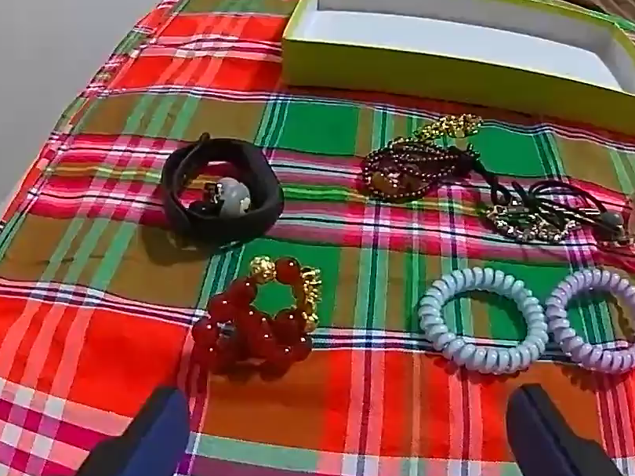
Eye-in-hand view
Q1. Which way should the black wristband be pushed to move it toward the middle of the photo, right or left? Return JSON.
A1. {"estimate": "right"}

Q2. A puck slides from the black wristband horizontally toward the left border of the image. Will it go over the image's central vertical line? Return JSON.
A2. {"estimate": "no"}

